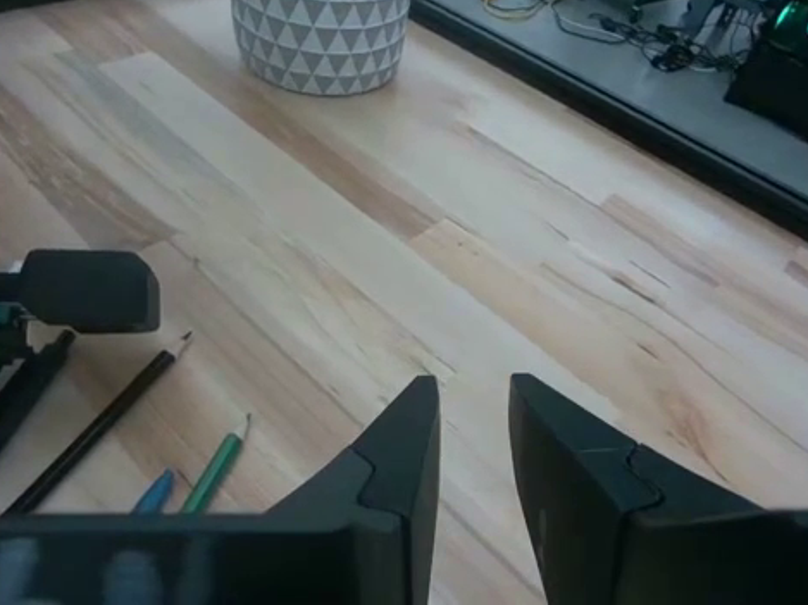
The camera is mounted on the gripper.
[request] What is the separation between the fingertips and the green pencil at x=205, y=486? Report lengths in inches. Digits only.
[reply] 6.0
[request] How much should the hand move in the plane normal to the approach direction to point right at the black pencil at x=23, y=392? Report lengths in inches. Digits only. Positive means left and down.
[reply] [+6.9, +2.4]
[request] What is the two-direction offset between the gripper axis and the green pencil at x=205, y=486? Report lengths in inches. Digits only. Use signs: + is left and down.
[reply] [+3.7, +3.5]
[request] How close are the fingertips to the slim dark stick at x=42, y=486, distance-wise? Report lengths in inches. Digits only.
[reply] 7.5
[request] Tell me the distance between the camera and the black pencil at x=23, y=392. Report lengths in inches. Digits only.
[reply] 9.0
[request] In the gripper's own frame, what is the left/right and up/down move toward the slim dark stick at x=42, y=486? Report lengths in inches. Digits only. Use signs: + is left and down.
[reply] [+6.0, +3.3]
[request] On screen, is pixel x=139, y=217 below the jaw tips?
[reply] no
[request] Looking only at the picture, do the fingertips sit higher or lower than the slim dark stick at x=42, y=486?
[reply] higher
